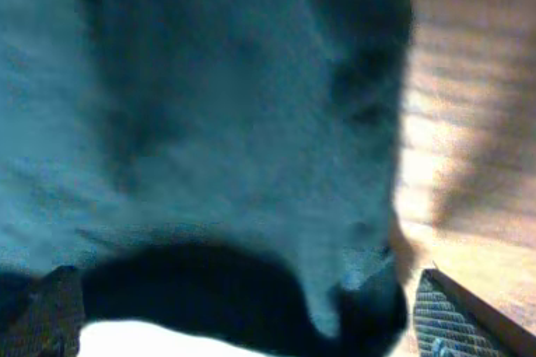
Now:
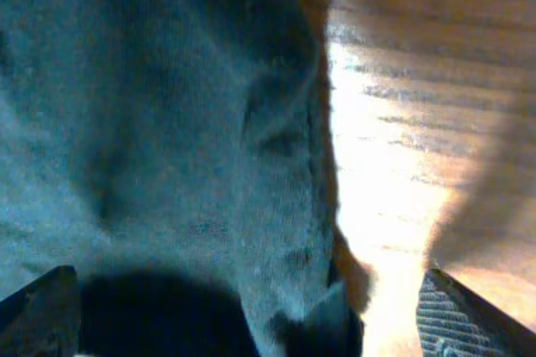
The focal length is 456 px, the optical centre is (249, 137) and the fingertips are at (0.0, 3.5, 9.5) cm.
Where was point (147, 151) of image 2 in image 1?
[217, 123]
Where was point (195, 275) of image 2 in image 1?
[249, 246]
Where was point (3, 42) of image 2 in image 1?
[100, 10]
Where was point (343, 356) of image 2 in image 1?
[391, 325]
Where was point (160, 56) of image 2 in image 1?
[245, 28]
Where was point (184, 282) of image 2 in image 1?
[237, 253]
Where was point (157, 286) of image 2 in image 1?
[207, 256]
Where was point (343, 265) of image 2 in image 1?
[394, 238]
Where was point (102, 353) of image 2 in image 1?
[154, 318]
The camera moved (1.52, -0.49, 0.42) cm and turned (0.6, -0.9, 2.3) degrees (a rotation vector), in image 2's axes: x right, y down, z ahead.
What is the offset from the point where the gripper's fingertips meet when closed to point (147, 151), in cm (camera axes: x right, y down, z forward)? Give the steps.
Match in image 1: (217, 123)
Lens distortion: small
With the camera's turn undone = (217, 123) rotated by (-0.6, 0.9, -2.3) degrees = (224, 129)
Shift in x = 224 − 147 = 77 px
Pixels from centre = 224 − 249 = -25 px
Depth = (focal length × move right − pixels from centre × move ahead) / shift = (456 × 1.52 − (-25) × 0.42) / 77 = (693.12 − (-10.5)) / 77 = 703.62 / 77 = 9.1 cm
Right of the camera = (x − centre x) × depth / focal length = (147 − 249) × 9.1 / 456 = -2.0 cm
Down from the camera = (y − centre y) × depth / focal length = (151 − 137) × 9.1 / 456 = 0.3 cm
From the fingertips = (right, down, depth) − fingertips = (-2.0, 0.3, 9.1) − (0.0, 3.5, 9.5) = (-2.0, -3.2, -0.4) cm
Would the fingertips close on that exact spot? no
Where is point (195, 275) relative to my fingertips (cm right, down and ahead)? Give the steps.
Match in image 1: (249, 246)
Lens distortion: small
With the camera's turn undone = (249, 246) rotated by (-0.6, 0.9, -2.3) degrees = (261, 251)
Shift in x = 261 − 195 = 66 px
Pixels from centre = 261 − 249 = 12 px
Depth = (focal length × move right − pixels from centre × move ahead) / shift = (456 × 1.52 − 12 × 0.42) / 66 = (693.12 − 5.04) / 66 = 688.08 / 66 = 10.4 cm
Right of the camera = (x − centre x) × depth / focal length = (195 − 249) × 10.4 / 456 = -1.2 cm
Down from the camera = (y − centre y) × depth / focal length = (275 − 137) × 10.4 / 456 = 3.1 cm
From the fingertips = (right, down, depth) − fingertips = (-1.2, 3.1, 10.4) − (0.0, 3.5, 9.5) = (-1.2, -0.4, 0.9) cm
Would the fingertips close on that exact spot? maybe
